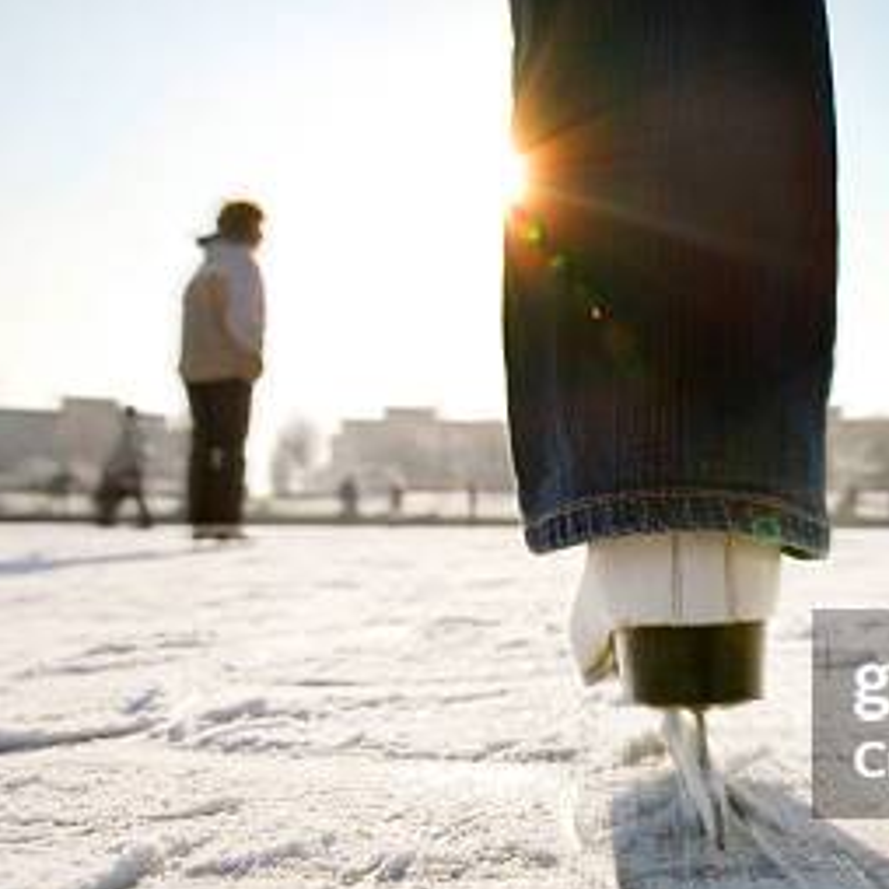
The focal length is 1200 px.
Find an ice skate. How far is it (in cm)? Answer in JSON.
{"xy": [680, 638], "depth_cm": 52.0}
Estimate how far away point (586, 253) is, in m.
0.549
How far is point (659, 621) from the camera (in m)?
0.525
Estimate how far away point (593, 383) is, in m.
0.544
